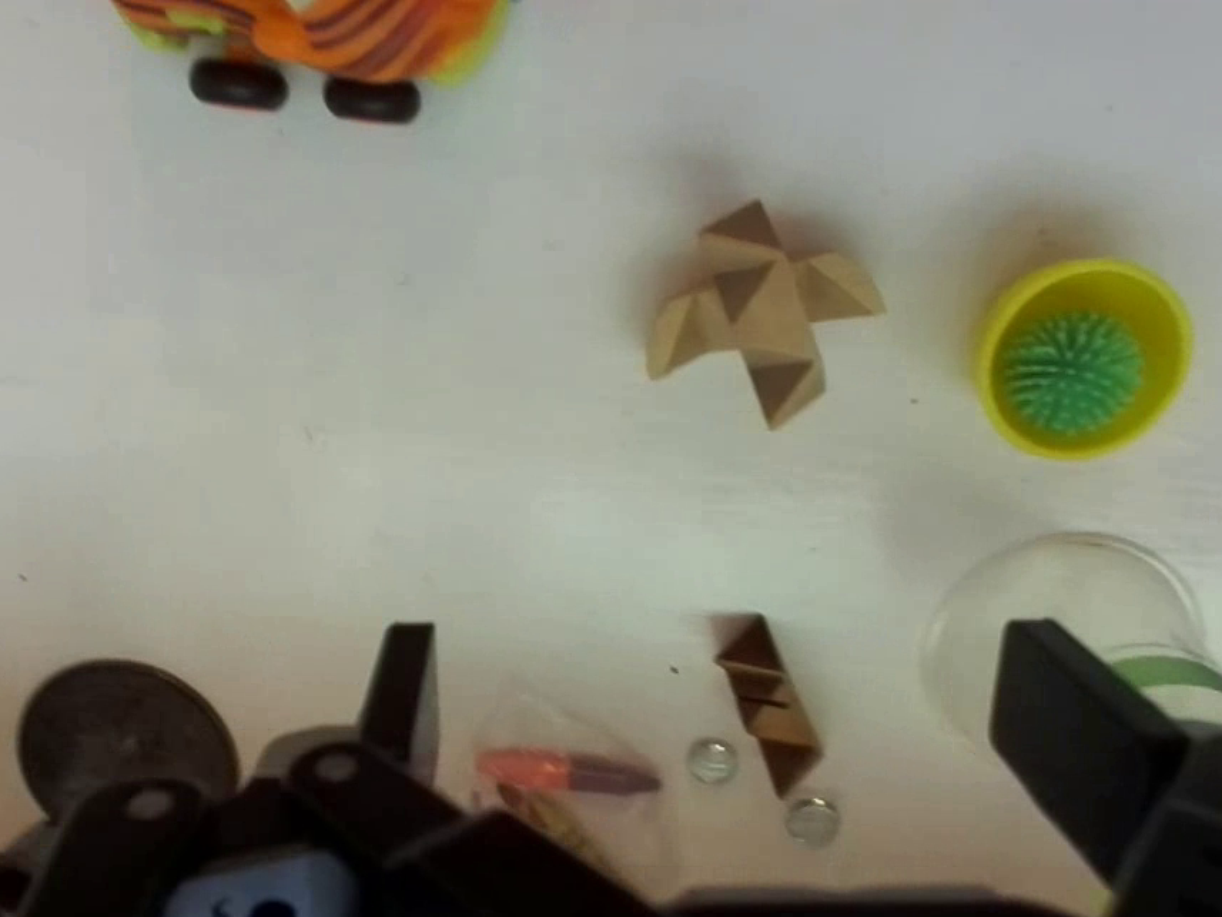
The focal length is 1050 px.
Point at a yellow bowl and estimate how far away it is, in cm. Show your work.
Position in the image: (1157, 347)
Opposite edges: (1083, 260), (1083, 458)
Apparent size = 458 - 260 = 198 px
True size ≈ 6.0 cm
Distance = focal length · true size / apparent size = 1050 · 6.0 / 198 = 31.8 cm
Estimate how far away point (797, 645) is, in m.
0.389
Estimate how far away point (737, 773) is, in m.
0.410
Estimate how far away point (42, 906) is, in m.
0.095
